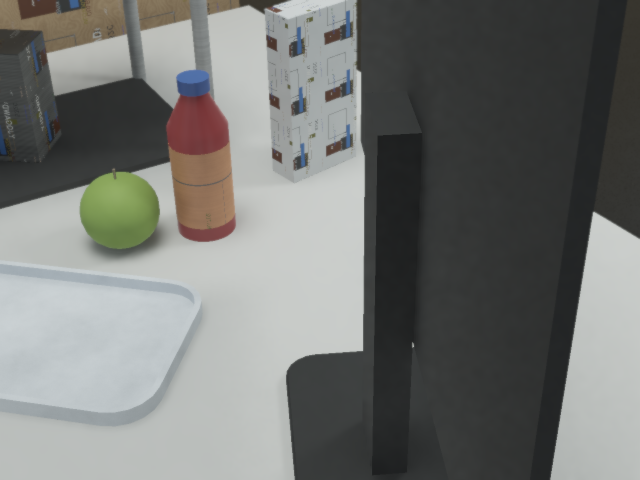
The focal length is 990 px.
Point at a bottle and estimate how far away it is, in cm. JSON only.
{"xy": [200, 161], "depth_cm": 91.7}
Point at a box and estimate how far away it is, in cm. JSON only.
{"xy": [311, 85], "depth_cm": 101.2}
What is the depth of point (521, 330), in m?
0.37
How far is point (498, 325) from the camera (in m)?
0.41
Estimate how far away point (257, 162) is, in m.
1.10
